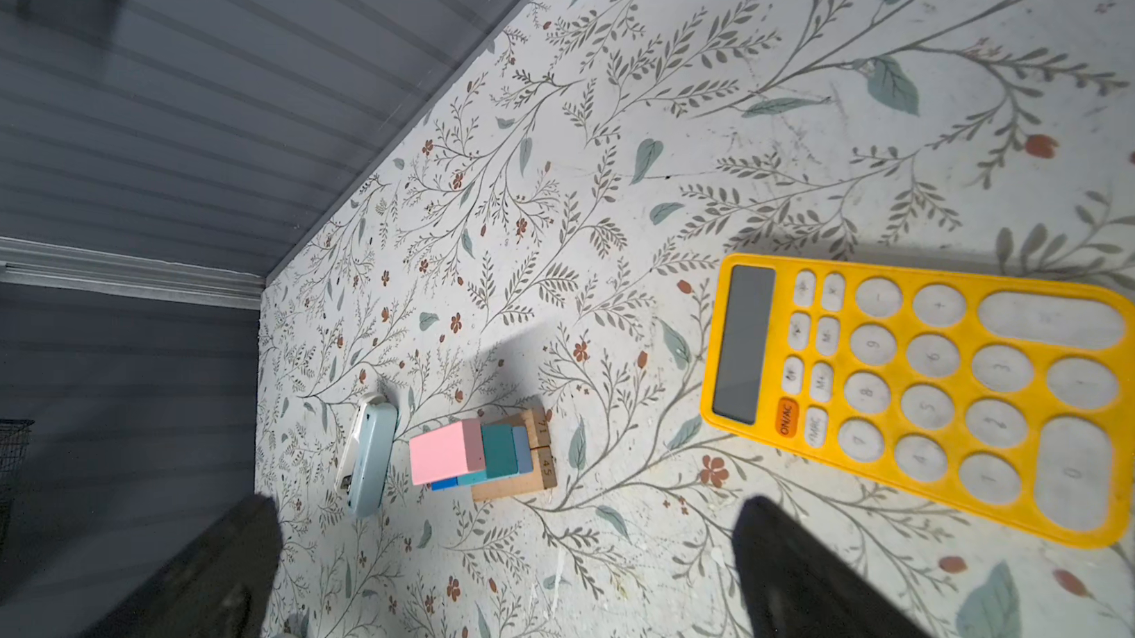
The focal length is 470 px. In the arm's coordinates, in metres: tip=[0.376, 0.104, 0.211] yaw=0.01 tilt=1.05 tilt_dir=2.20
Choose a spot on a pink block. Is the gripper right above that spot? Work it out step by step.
Pink block: at (445, 450)
Spot straight below the gripper: (793, 460)
Error right in the image ≈ -0.180 m
Error up in the image ≈ 0.001 m
Image right, in the arm's axes = (cos(yaw), sin(yaw)) = (cos(0.01), sin(0.01)) = (1.000, 0.010)
Image up, in the arm's axes = (-sin(yaw), cos(yaw)) = (-0.010, 1.000)
Move = error right × image right + error up × image up = -0.180 × (1.000, 0.010) + 0.001 × (-0.010, 1.000) = (-0.180, -0.001) m
New position = tip + move = (0.376, 0.104) + (-0.180, -0.001) = (0.196, 0.103) m
Length of the move = √((-0.180)² + (-0.001)²) = 0.180 m
Lined up (within 0.02 m)? 0.180 ≥ 0.02, so no
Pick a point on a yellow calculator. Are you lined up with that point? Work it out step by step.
Yellow calculator: at (959, 387)
Spot straight below the gripper: (793, 460)
Error right in the image ≈ 0.067 m
Error up in the image ≈ 0.028 m
Image right, in the arm's axes = (cos(yaw), sin(yaw)) = (cos(0.01), sin(0.01)) = (1.000, 0.010)
Image up, in the arm's axes = (-sin(yaw), cos(yaw)) = (-0.010, 1.000)
Move = error right × image right + error up × image up = 0.067 × (1.000, 0.010) + 0.028 × (-0.010, 1.000) = (0.067, 0.029) m
New position = tip + move = (0.376, 0.104) + (0.067, 0.029) = (0.443, 0.133) m
Length of the move = √(0.067² + 0.029²) = 0.073 m
Lined up (within 0.02 m)? 0.073 ≥ 0.02, so no
